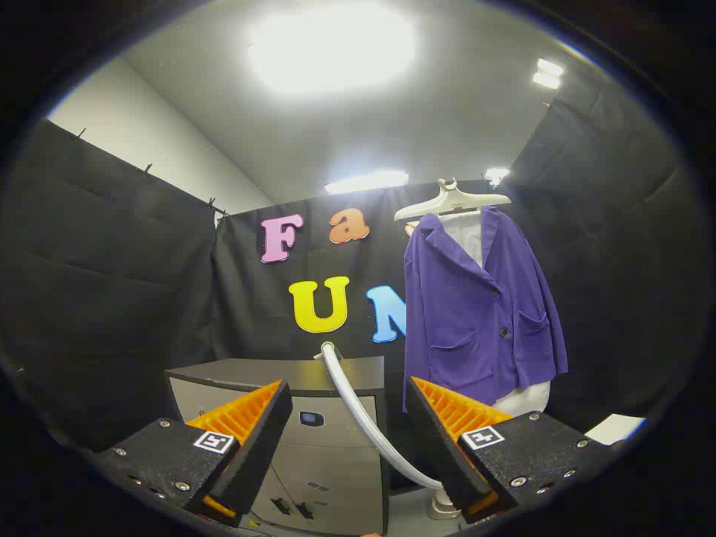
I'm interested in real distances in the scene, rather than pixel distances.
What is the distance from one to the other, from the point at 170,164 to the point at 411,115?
208.7cm

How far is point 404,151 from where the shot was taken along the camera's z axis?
8.106 ft

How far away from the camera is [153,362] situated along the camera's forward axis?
27.94 inches

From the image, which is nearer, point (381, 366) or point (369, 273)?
point (381, 366)

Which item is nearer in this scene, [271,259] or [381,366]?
[381,366]

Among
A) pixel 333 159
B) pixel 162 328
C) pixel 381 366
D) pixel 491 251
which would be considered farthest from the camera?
pixel 333 159

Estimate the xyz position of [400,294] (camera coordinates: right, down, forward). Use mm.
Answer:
(211, 143, 1176)

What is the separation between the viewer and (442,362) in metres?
0.52

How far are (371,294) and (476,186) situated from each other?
1.09 meters

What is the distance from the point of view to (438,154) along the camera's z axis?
8.439 ft

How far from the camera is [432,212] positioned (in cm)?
69.7

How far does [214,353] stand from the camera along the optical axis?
1032 mm

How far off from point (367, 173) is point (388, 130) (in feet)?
2.78

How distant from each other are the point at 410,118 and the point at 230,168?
1838mm

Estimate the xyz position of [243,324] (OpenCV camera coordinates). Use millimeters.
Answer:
(-583, 323, 1121)

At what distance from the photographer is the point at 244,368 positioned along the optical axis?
0.54 meters

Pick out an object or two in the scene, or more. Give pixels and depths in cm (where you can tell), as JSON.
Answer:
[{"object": "pale hanger", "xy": [451, 201]}, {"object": "white garment", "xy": [524, 399], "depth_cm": 41.0}, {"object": "purple jacket", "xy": [476, 313], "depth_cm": 55.3}]

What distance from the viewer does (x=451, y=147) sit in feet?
7.89
